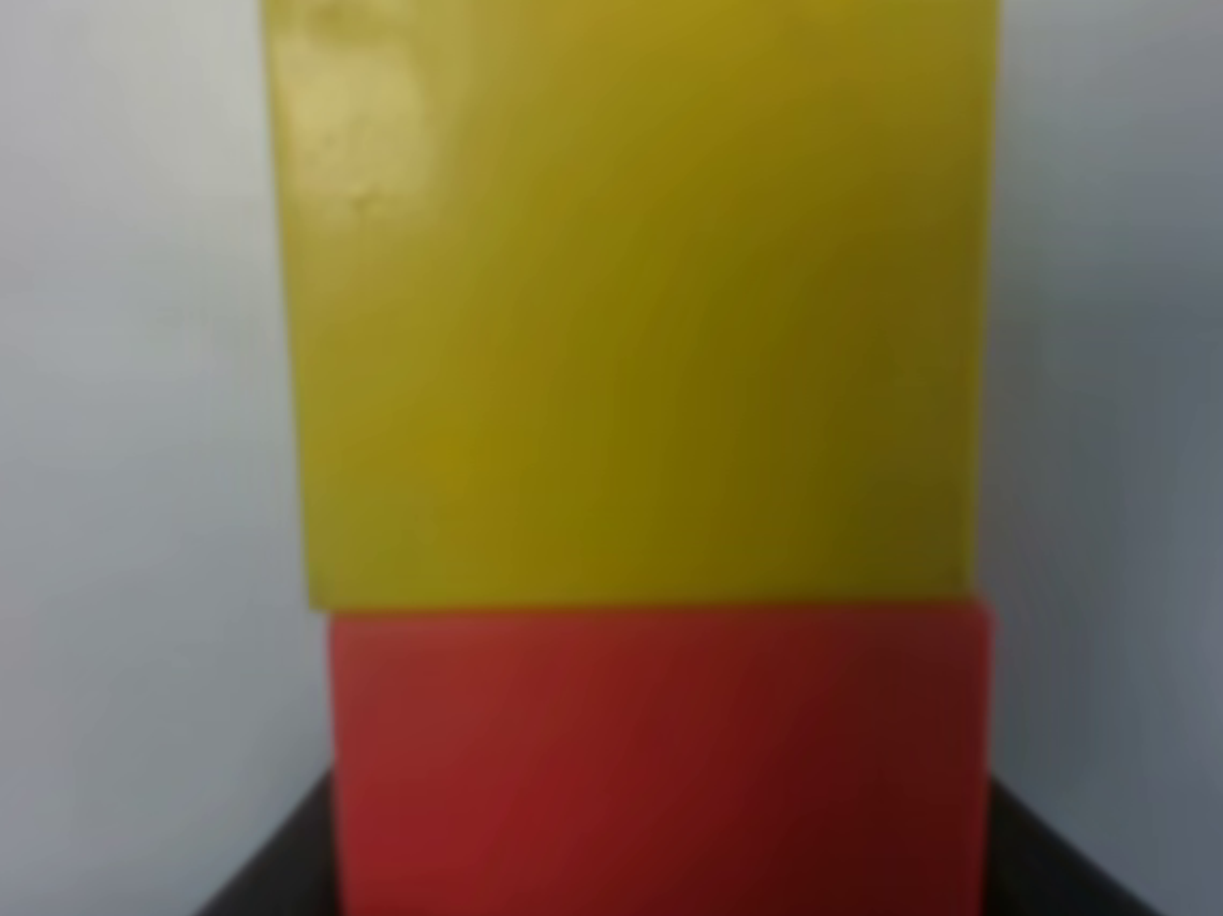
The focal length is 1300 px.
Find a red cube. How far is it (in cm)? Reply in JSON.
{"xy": [659, 769], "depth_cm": 8.0}
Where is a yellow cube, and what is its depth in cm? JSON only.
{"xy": [638, 267], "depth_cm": 7.4}
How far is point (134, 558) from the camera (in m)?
0.117
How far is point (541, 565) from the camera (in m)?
0.078
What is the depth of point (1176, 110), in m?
0.112
